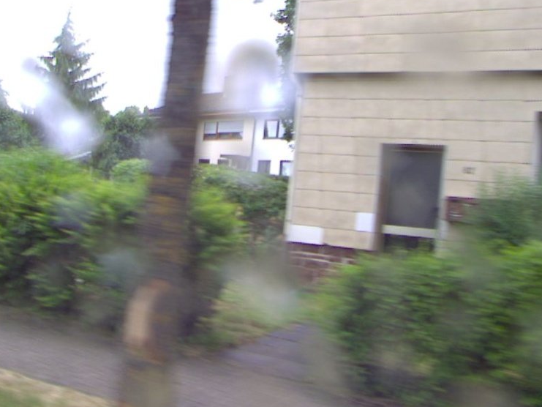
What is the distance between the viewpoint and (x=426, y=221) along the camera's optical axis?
10850mm

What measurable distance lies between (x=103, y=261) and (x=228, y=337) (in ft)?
4.52

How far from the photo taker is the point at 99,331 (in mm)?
6563

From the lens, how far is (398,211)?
1103 cm

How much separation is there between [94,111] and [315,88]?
2659cm

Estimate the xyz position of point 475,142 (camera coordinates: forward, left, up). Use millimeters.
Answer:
(10430, -2818, 812)

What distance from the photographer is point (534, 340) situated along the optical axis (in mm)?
5032

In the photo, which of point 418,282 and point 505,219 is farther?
point 505,219

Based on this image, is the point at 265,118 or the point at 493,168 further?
the point at 265,118

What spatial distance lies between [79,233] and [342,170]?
5.32 m

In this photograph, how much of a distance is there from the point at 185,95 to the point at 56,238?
4447mm

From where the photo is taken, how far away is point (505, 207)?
27.5 feet

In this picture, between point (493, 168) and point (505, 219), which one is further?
point (493, 168)

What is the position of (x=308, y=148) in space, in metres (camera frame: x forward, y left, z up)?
(11.42, -0.56, 0.82)

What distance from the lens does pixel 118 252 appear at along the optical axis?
6570mm

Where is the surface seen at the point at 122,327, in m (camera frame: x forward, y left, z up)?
(6.62, 1.40, -1.12)

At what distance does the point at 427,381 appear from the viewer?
578 cm

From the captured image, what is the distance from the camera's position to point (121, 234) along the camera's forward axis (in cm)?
693

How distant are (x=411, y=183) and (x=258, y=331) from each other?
14.2ft

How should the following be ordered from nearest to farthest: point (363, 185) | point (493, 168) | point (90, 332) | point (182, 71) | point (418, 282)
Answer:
point (182, 71) → point (418, 282) → point (90, 332) → point (493, 168) → point (363, 185)

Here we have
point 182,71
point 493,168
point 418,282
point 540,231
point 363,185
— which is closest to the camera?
point 182,71

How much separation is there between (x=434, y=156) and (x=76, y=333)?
20.8 feet

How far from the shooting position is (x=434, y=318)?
18.2 feet
